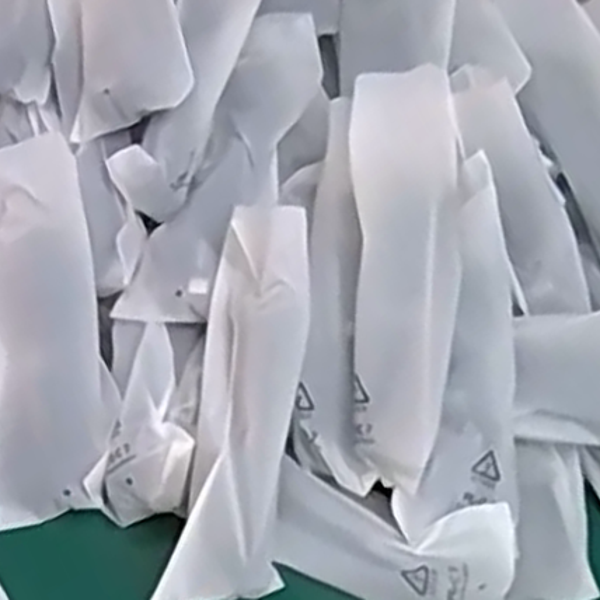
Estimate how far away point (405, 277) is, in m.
0.367
